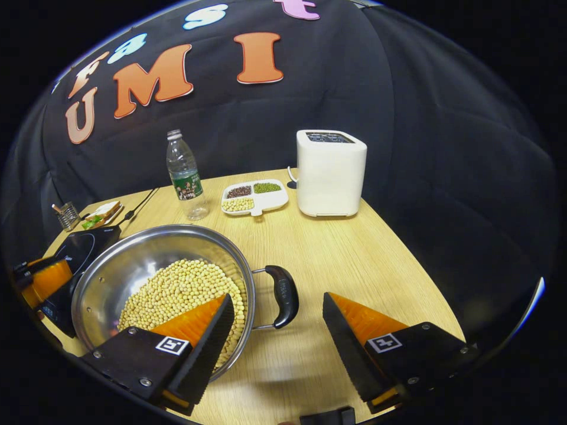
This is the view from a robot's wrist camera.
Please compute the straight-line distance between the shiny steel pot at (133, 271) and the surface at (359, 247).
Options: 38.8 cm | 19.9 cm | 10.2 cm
38.8 cm
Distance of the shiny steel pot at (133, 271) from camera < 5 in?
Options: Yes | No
No
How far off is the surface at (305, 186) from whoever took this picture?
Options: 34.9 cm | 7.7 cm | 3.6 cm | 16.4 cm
34.9 cm
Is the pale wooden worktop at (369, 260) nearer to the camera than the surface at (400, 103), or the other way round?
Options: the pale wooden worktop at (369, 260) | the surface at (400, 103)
the pale wooden worktop at (369, 260)
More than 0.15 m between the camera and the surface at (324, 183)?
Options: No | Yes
Yes
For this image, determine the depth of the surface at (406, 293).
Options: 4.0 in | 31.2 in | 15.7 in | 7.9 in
7.9 in
